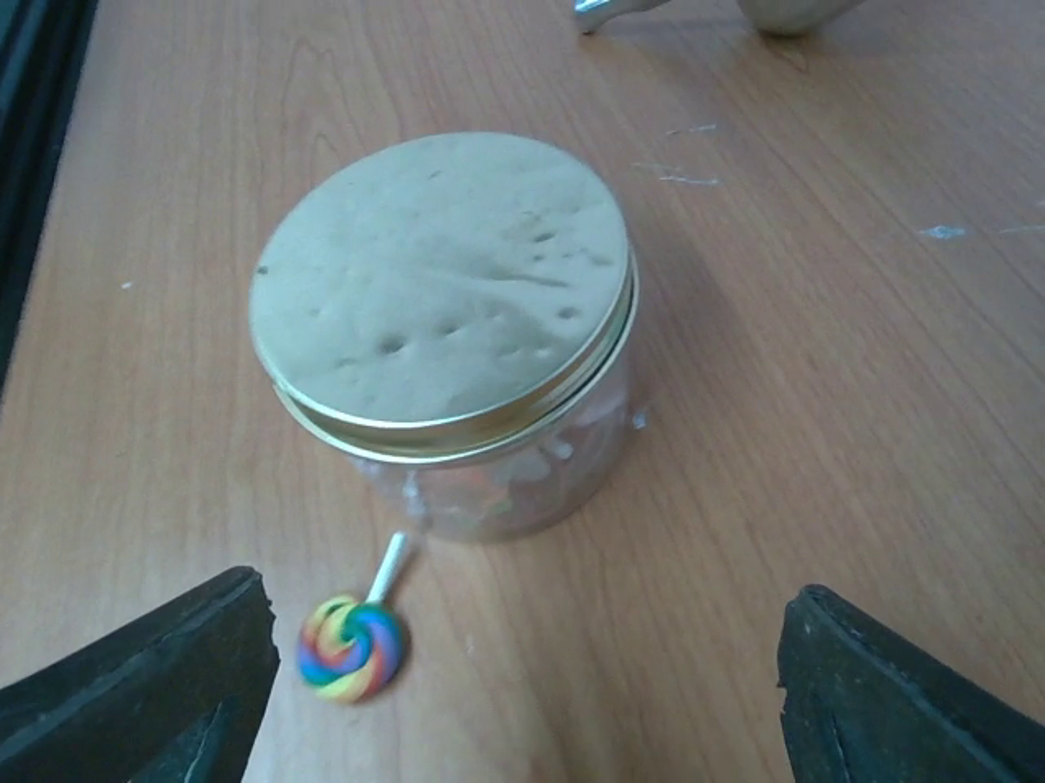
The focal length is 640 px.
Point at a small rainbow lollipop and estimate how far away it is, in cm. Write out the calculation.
Position in the image: (350, 643)
Opposite edges: (344, 596), (403, 659)
Size in the image = √((403 - 344)² + (659 - 596)²) = 86 px
Actual size ≈ 2.2 cm
Distance = focal length × actual size / size in the image = 640 × 2.2 / 86 = 16.4 cm
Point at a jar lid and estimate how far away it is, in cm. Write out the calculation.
Position in the image: (441, 292)
Opposite edges: (255, 348), (626, 237)
Size in the image = √((626 - 255)² + (348 - 237)²) = 387 px
Actual size ≈ 7.9 cm
Distance = focal length × actual size / size in the image = 640 × 7.9 / 387 = 13.1 cm
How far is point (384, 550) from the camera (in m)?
0.17
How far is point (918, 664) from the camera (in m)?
0.07
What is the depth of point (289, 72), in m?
0.31
